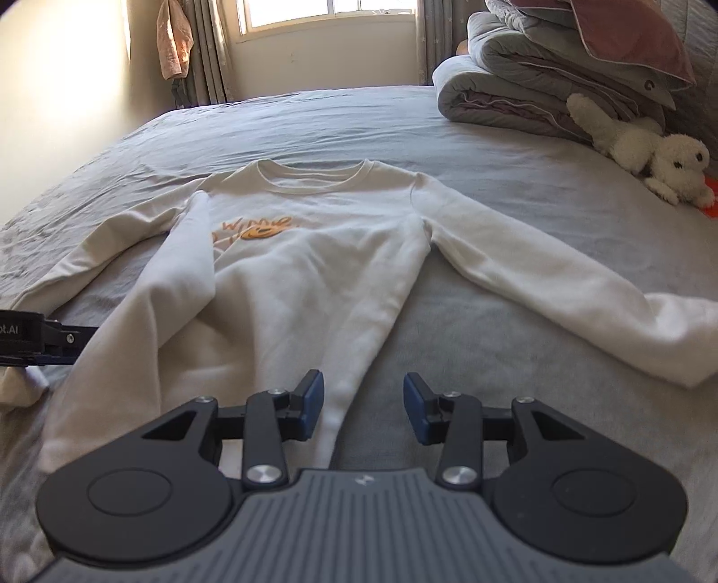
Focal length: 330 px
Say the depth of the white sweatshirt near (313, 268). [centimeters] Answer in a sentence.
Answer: The camera is separated from the white sweatshirt near (313, 268) by 22.0 centimeters.
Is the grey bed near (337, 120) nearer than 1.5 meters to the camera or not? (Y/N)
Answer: Y
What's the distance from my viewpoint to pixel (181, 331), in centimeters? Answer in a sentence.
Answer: The camera is separated from pixel (181, 331) by 19.5 centimeters.
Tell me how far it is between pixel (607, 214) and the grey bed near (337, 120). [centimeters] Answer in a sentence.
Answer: From pixel (607, 214) to the grey bed near (337, 120) it is 59.9 centimeters.
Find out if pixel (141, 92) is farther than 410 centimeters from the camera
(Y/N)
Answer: N
